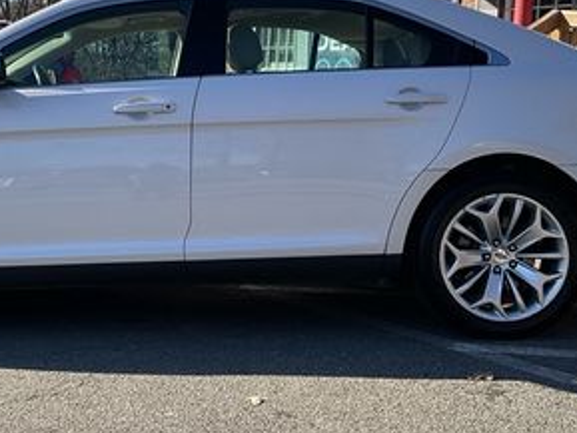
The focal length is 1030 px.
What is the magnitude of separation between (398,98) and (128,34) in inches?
50.9

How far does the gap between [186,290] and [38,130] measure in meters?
1.72

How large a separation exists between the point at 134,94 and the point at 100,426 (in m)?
1.58

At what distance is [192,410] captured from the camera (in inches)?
154

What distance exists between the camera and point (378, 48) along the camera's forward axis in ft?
16.0

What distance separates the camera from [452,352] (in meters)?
4.81

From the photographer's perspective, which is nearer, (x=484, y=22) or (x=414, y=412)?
(x=414, y=412)

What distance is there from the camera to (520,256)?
4965mm

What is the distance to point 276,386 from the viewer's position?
4242 millimetres

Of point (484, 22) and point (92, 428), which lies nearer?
point (92, 428)

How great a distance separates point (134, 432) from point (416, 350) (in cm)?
161

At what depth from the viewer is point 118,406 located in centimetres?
394

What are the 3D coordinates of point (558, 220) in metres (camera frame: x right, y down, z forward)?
(1.25, 0.01, 4.94)

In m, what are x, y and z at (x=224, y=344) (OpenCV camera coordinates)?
(-0.30, 0.59, 4.84)

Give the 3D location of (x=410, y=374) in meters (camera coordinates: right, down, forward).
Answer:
(0.51, 0.66, 4.45)

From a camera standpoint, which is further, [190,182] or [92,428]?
[190,182]

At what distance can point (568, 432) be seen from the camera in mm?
3818

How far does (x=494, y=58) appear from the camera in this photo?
494 cm

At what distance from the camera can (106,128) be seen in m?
4.58

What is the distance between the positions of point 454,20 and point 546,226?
1.06 metres

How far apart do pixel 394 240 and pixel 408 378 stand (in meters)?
0.73
